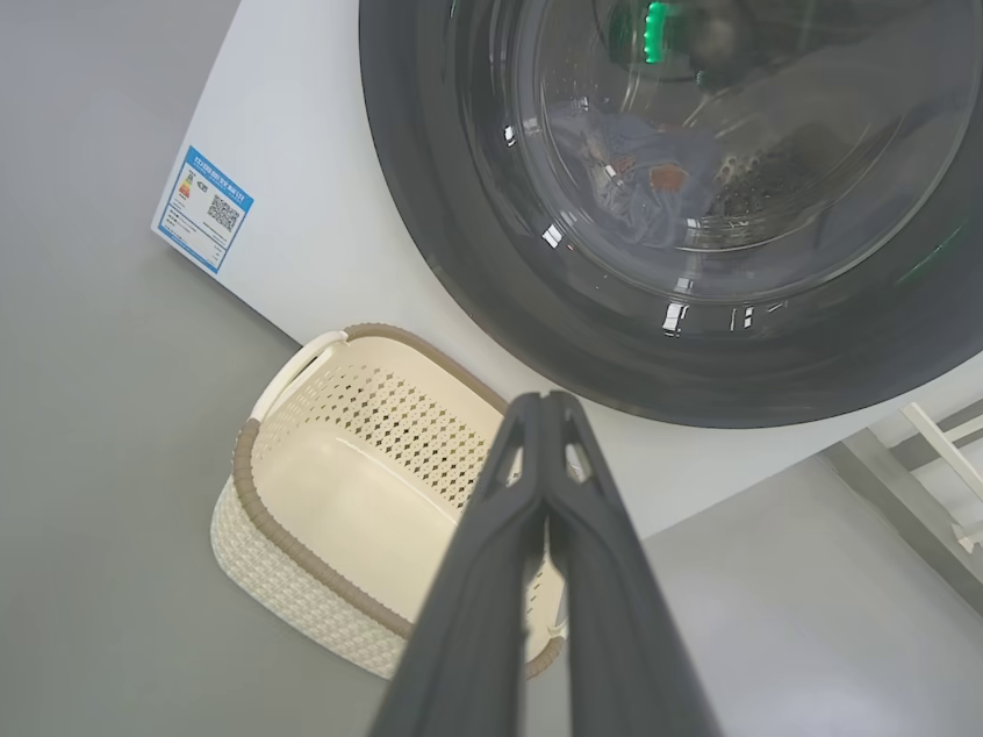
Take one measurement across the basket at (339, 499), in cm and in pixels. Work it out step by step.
Physical span ≈ 25.4 cm
Edges: (287, 622), (410, 333)
Span in pixels = √((410 − 287)² + (622 − 333)²) = 314 px
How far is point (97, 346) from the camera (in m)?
0.477
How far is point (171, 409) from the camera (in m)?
0.490
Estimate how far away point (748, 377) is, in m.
0.446
